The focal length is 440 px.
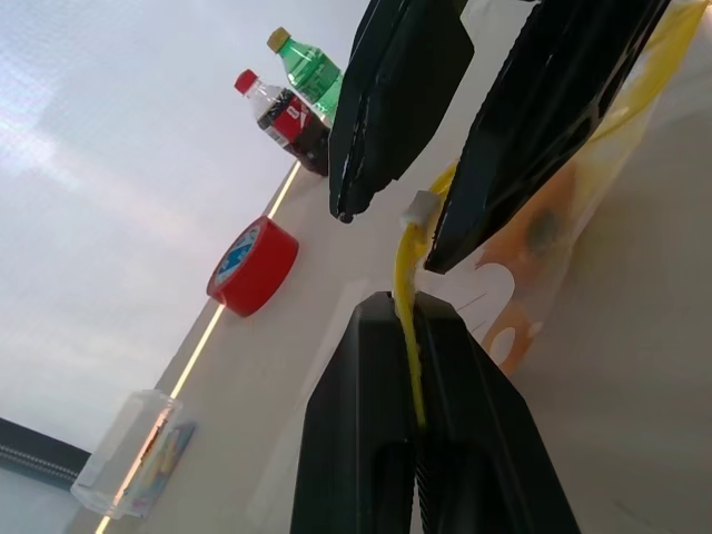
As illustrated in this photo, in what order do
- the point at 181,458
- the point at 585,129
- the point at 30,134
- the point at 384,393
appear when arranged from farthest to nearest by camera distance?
the point at 30,134, the point at 181,458, the point at 585,129, the point at 384,393

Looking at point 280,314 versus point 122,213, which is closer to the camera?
point 280,314

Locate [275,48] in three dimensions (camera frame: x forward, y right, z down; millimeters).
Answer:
(569, -107, -291)

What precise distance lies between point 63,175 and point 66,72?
17.2cm

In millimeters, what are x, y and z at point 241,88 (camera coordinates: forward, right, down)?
(542, -143, -227)

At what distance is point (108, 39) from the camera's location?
760 millimetres

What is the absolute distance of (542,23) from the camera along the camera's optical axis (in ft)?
0.232

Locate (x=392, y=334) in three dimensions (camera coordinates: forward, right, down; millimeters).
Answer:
(71, 6, 10)

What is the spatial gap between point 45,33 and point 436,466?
0.923m

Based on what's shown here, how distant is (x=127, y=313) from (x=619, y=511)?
81.9cm

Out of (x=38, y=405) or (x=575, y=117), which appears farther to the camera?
(x=38, y=405)

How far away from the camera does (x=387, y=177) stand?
0.315 feet

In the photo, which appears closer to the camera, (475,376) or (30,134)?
(475,376)

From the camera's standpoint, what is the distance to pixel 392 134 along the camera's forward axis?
92 millimetres

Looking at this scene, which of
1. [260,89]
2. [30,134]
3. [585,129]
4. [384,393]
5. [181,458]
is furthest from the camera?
[30,134]

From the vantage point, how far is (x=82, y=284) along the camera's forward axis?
0.746m

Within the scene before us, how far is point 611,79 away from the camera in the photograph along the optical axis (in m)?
0.075

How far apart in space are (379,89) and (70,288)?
0.817m

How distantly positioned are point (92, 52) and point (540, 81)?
35.50 inches

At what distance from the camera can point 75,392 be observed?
0.738m

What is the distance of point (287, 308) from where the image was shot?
1.443 feet

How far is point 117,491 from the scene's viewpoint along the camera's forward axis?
0.392 meters

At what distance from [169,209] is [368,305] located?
0.845 meters
